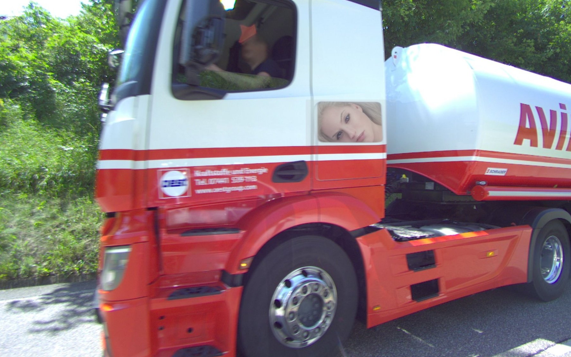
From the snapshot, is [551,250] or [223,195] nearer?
[223,195]

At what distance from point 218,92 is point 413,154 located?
1.88 m

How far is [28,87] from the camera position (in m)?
7.72

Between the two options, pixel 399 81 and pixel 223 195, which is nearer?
pixel 223 195

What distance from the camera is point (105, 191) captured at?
6236 millimetres

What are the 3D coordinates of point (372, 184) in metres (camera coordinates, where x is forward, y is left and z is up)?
(2.77, -0.78, -0.05)

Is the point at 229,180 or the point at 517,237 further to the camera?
the point at 517,237

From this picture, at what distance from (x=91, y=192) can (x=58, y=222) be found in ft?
2.78

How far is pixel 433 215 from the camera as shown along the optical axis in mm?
4457

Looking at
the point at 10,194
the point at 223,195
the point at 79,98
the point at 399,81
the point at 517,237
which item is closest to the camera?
the point at 223,195

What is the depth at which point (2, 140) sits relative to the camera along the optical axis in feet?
20.6

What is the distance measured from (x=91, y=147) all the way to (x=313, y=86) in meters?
5.97

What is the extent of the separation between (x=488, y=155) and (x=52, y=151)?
7661mm

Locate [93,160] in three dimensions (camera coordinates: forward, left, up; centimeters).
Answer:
(648, 387, 35)

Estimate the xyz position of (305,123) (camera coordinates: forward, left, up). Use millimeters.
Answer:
(2471, -160, 419)

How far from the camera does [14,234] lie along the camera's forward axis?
4984mm

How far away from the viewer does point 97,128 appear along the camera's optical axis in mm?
7544

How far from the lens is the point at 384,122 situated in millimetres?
2798

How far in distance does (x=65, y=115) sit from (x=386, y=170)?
25.6ft

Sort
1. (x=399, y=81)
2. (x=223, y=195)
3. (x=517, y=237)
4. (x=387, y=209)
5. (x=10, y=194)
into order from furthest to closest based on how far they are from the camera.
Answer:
1. (x=10, y=194)
2. (x=517, y=237)
3. (x=399, y=81)
4. (x=387, y=209)
5. (x=223, y=195)

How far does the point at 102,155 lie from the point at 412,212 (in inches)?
252

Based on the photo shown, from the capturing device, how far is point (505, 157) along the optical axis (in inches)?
148

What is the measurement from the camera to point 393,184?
2.89m
